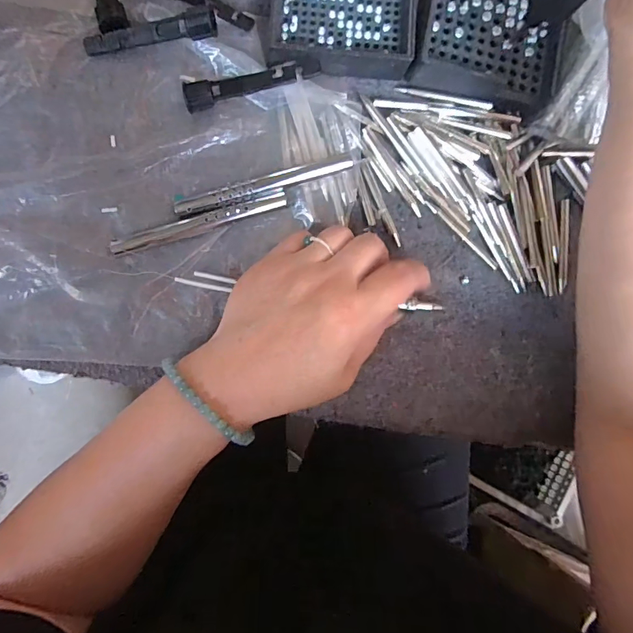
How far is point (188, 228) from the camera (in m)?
0.256
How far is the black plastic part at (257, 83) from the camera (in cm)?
26.2
